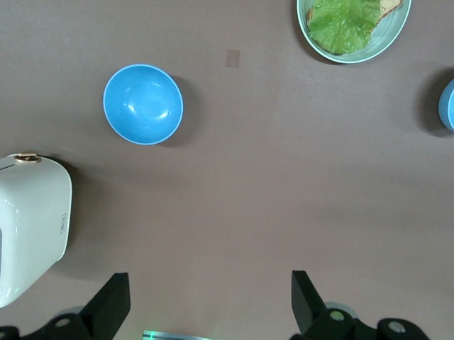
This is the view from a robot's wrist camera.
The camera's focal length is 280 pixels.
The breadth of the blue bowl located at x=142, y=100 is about five inches.
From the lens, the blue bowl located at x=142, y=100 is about twenty inches away.
